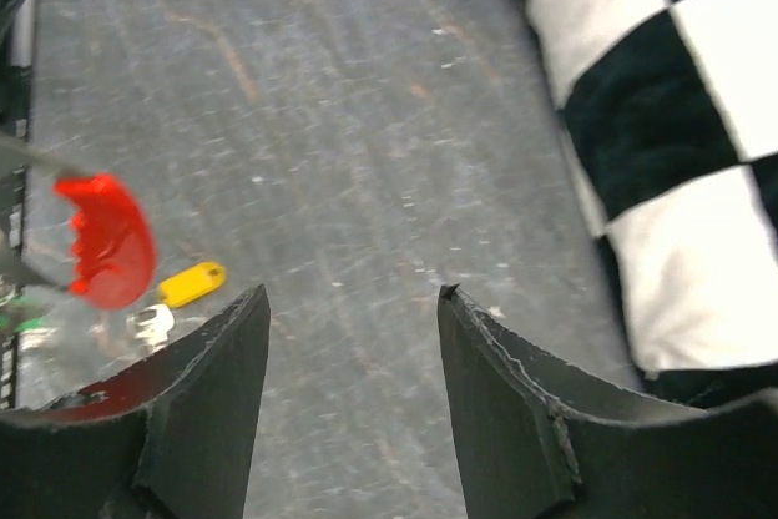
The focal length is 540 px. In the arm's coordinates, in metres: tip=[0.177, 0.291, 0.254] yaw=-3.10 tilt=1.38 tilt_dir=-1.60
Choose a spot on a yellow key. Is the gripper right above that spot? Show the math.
Yellow key: at (201, 278)
Spot straight below the gripper: (225, 424)
Offset right in the image ≈ -0.028 m
Offset up in the image ≈ 0.095 m
Image right, in the arm's axes = (cos(yaw), sin(yaw)) = (cos(-3.10), sin(-3.10)) = (-0.999, -0.042)
Image up, in the arm's axes = (-sin(yaw), cos(yaw)) = (0.042, -0.999)
Move = offset right × image right + offset up × image up = -0.028 × (-0.999, -0.042) + 0.095 × (0.042, -0.999) = (0.032, -0.094) m
Goal = tip + move = (0.177, 0.291) + (0.032, -0.094) = (0.209, 0.197) m
Distance to move = √(0.032² + (-0.094)²) = 0.099 m
Lined up (within 0.02 m)? 0.099 ≥ 0.02, so no
